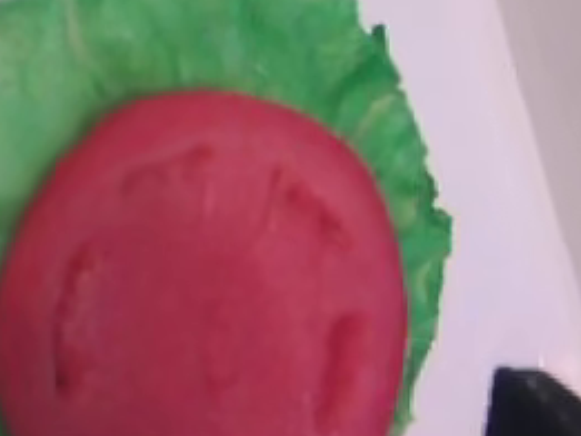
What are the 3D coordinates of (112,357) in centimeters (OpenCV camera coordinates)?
(-2.7, 2.1, 16.4)

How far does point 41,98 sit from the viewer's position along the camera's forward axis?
0.557 feet

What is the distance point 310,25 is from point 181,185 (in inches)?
1.91

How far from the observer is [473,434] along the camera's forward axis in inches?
10.50

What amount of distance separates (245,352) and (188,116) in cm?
3.9

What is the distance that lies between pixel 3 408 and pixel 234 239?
0.146ft

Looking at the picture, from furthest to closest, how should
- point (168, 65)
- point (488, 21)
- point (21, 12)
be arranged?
1. point (488, 21)
2. point (168, 65)
3. point (21, 12)

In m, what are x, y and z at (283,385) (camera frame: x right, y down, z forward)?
(-0.001, 0.027, 0.179)

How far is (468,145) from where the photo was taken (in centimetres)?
25.8

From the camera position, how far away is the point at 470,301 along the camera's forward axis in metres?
0.263

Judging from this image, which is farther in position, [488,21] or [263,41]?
[488,21]

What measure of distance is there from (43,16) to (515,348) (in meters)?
0.155

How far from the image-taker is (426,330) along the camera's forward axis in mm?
225

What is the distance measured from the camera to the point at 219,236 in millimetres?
171

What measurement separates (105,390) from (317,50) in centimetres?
7.6

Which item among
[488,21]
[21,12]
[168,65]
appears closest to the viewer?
[21,12]

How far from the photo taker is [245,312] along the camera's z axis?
0.571 ft

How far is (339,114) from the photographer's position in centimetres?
20.7

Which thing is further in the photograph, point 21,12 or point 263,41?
point 263,41

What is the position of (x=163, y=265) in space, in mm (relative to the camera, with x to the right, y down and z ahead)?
(-19, 7, 166)

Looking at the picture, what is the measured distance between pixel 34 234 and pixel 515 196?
140 mm

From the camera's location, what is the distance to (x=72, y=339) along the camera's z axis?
0.530ft

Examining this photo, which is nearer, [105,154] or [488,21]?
[105,154]
